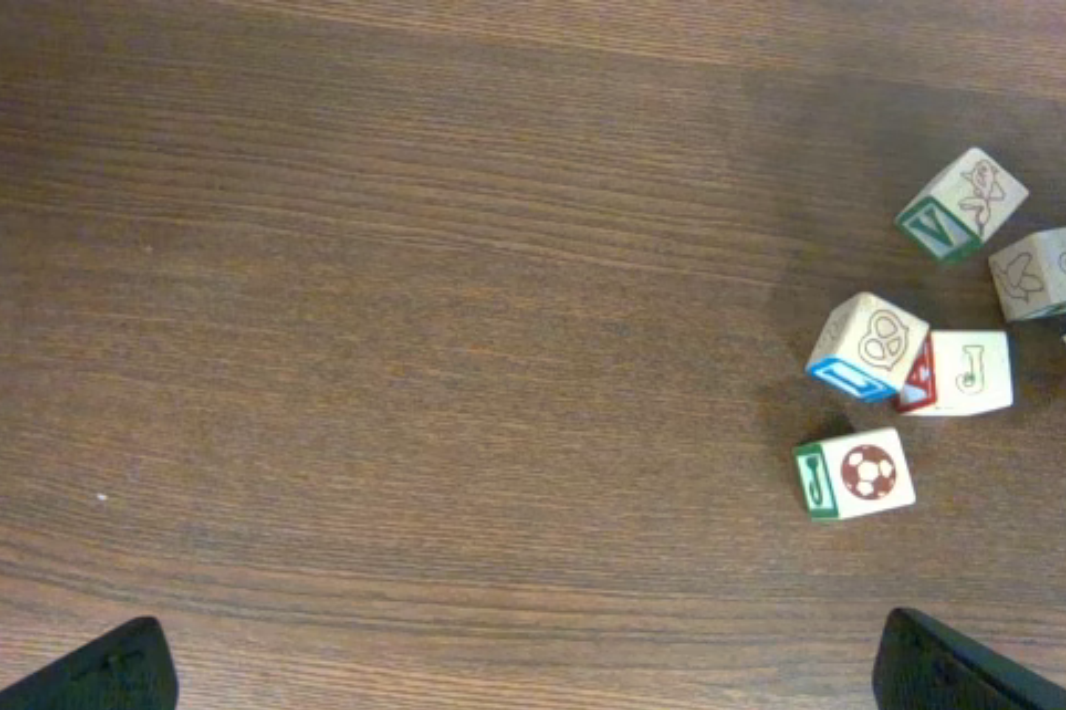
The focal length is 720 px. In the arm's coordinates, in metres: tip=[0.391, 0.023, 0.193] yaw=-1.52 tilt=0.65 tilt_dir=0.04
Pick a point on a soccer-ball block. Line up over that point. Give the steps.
Soccer-ball block: pixel (854, 474)
Spot straight below the gripper: (522, 577)
Offset right in the picture ≈ 0.125 m
Offset up in the picture ≈ 0.041 m
Picture right, in the arm's axes = (cos(yaw), sin(yaw)) = (cos(-1.52), sin(-1.52)) = (0.051, -0.999)
Picture up, in the arm's axes = (-sin(yaw), cos(yaw)) = (0.999, 0.051)
Move = offset right * picture right + offset up * picture up = 0.125 * (0.051, -0.999) + 0.041 * (0.999, 0.051) = (0.047, -0.123) m
Target = tip + move = (0.391, 0.023) + (0.047, -0.123) = (0.438, -0.100) m
Length of the move = sqrt(0.047^2 + (-0.123)^2) = 0.132 m
Lined up before moving (within 0.02 m)? 0.132 >= 0.02, so no
